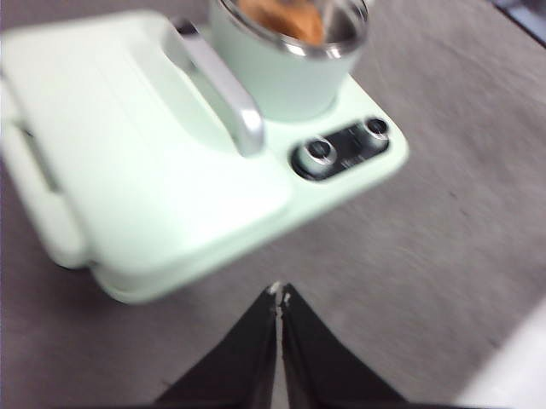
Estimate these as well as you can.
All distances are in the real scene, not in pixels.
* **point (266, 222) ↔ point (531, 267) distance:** 35 cm
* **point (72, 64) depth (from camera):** 34 cm
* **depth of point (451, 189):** 50 cm
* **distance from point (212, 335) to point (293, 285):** 9 cm
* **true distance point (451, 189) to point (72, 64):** 45 cm
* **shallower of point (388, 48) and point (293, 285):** Point (293, 285)
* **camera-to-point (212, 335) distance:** 33 cm
